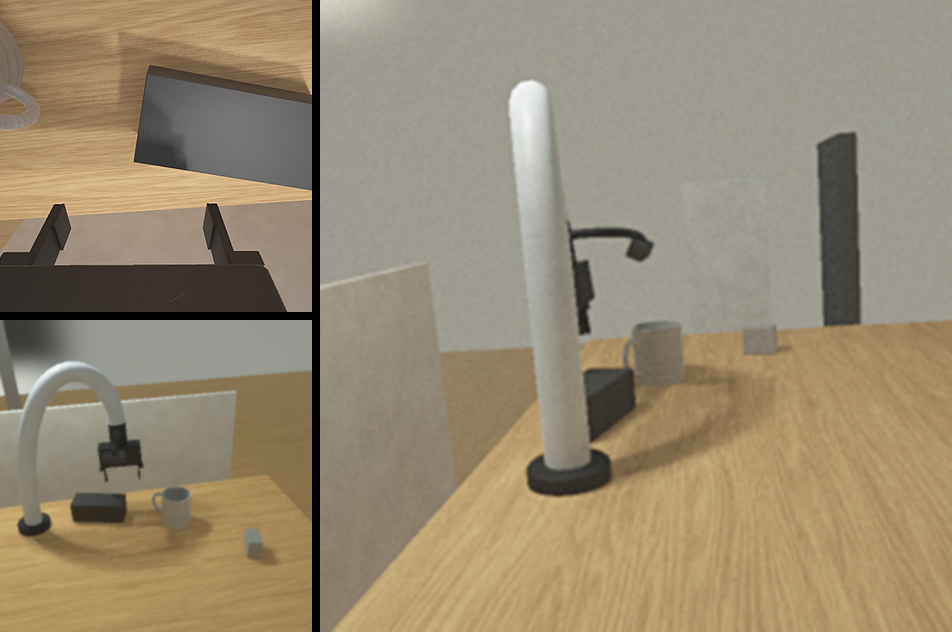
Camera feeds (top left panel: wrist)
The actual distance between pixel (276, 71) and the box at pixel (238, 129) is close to 3.1 in.
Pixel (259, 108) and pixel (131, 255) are 22.7 in apart.
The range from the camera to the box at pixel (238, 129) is 6.2 in.
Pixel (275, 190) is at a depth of 9.9 in.
